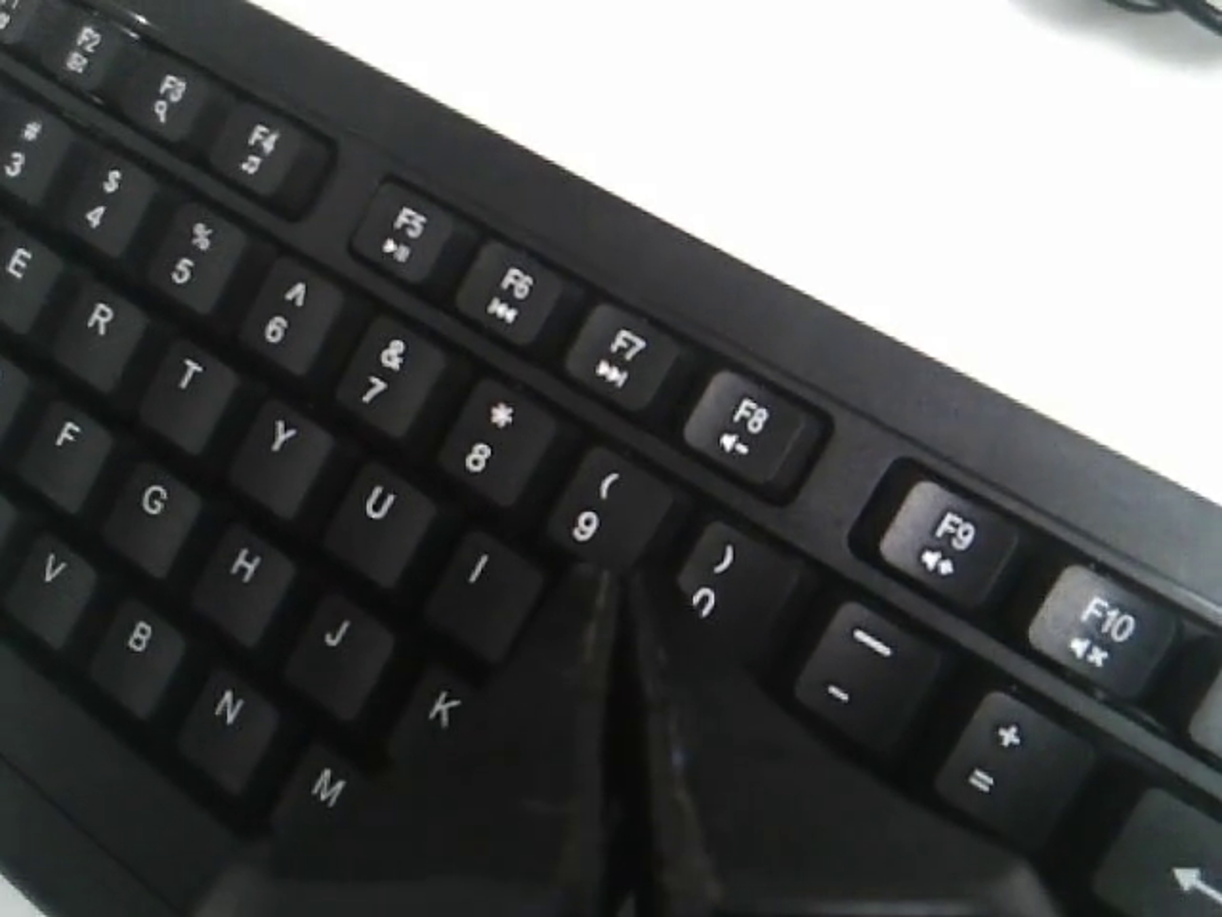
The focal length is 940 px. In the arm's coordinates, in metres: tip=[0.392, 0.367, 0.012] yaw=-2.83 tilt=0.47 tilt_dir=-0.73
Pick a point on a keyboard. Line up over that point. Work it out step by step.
Keyboard: at (350, 371)
Where the gripper would land: (631, 674)
Error right in the image ≈ -0.044 m
Error up in the image ≈ 0.040 m
Image right, in the arm's axes = (cos(yaw), sin(yaw)) = (cos(-2.83), sin(-2.83)) = (-0.952, -0.307)
Image up, in the arm's axes = (-sin(yaw), cos(yaw)) = (0.307, -0.952)
Move = error right × image right + error up × image up = -0.044 × (-0.952, -0.307) + 0.040 × (0.307, -0.952) = (0.054, -0.025) m
New position = tip + move = (0.392, 0.367) + (0.054, -0.025) = (0.446, 0.342) m
Length of the move = √(0.054² + (-0.025)²) = 0.060 m
Lined up before the move (within 0.02 m)? 0.060 ≥ 0.02, so no
